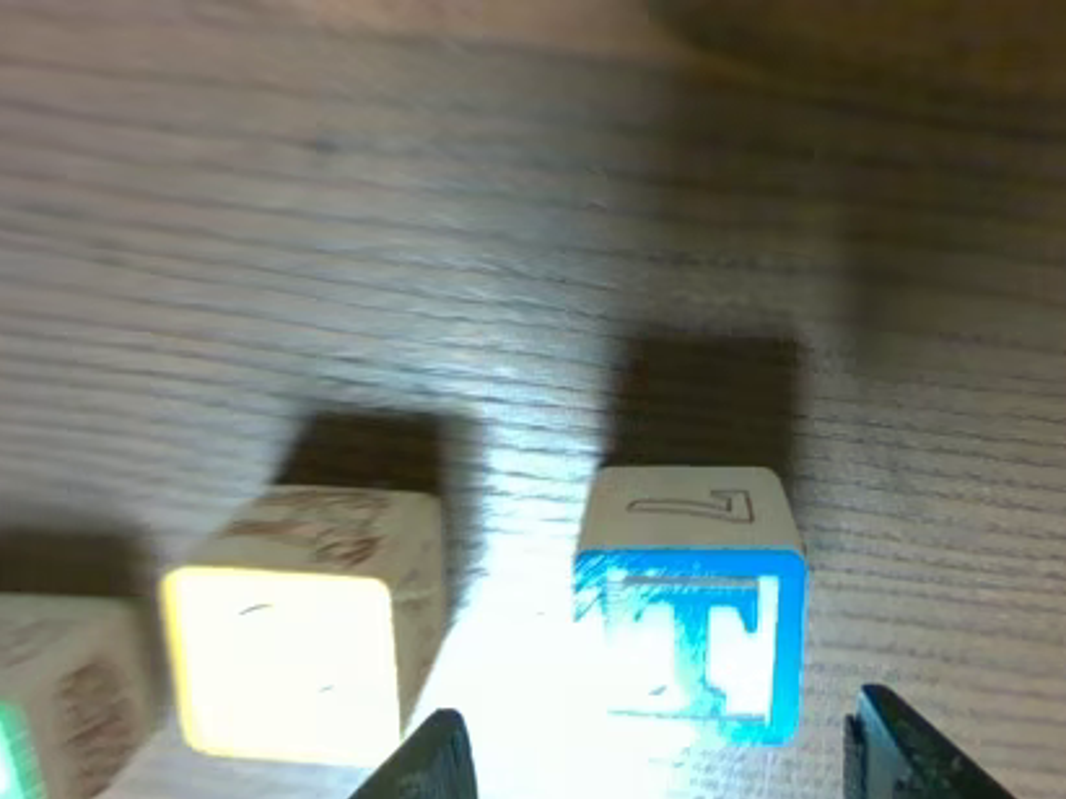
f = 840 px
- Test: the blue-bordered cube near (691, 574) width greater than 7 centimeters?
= no
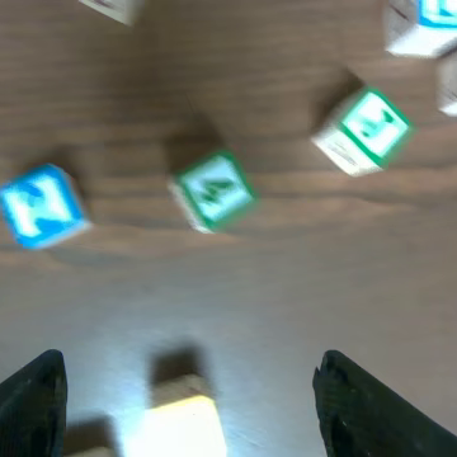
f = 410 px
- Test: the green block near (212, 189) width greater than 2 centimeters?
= yes
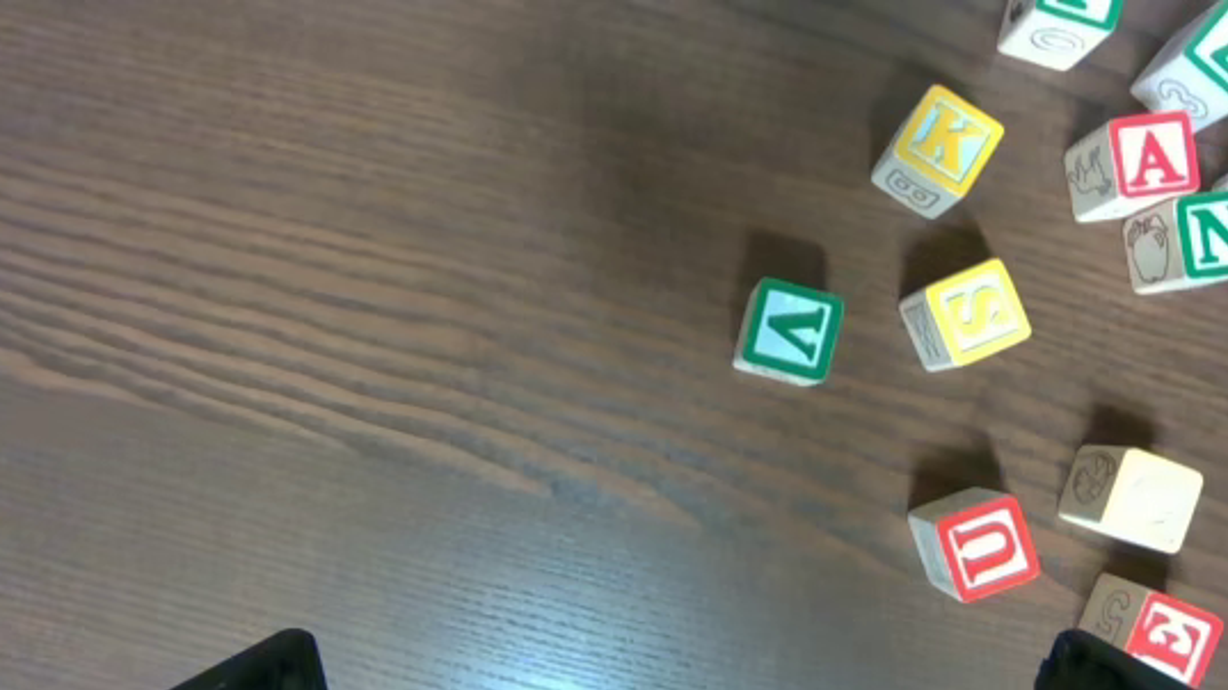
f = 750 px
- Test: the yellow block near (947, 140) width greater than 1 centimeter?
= yes
